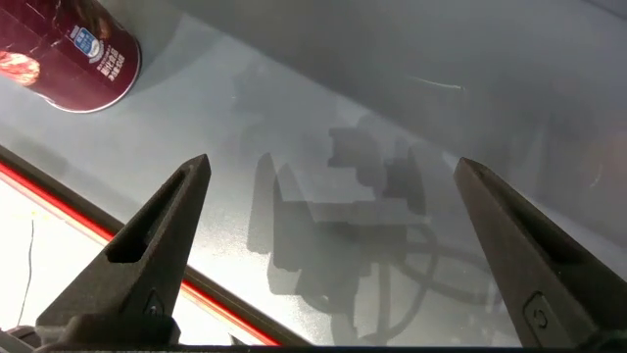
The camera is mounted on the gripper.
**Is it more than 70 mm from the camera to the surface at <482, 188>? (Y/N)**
Y

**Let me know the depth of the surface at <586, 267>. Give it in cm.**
~7.3 cm

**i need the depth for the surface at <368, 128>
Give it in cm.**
~21.6 cm

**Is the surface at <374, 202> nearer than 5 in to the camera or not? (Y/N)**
N

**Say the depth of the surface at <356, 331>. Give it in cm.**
~18.5 cm

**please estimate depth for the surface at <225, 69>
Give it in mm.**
~226 mm

